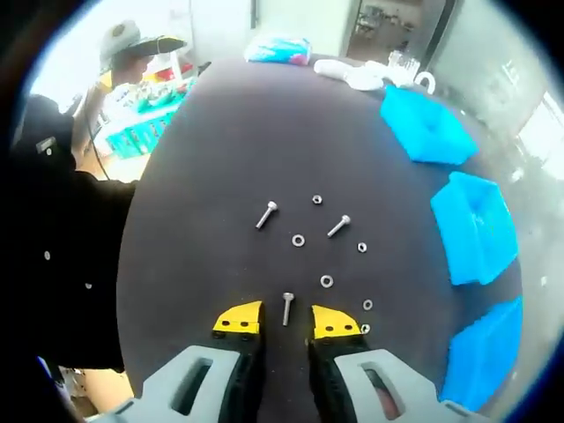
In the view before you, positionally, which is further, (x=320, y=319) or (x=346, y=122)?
(x=346, y=122)

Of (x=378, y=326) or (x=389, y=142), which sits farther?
(x=389, y=142)

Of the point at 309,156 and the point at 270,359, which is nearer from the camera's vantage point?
the point at 270,359

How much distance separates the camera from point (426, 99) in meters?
0.21

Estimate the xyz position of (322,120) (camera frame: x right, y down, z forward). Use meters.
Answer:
(0.040, -0.127, 0.217)

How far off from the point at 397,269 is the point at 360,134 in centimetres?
16.8

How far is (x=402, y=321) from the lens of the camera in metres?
0.12

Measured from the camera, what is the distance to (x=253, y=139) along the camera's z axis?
0.19 metres

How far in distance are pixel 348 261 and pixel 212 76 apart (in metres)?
0.40

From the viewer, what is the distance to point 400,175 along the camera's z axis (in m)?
0.19

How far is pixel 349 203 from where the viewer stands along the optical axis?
0.17 m

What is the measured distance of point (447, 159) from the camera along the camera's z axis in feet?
0.67

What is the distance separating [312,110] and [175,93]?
4.283 feet

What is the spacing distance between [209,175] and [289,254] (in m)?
0.11

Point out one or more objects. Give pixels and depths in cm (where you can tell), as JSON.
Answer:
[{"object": "dark table", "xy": [202, 176], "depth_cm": 16.8}, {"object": "green crate", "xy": [142, 127]}]

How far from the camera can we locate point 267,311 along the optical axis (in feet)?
0.41

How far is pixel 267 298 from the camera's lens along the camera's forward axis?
129mm

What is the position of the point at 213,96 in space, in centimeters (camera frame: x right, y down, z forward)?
(-12.5, -19.4, 23.3)
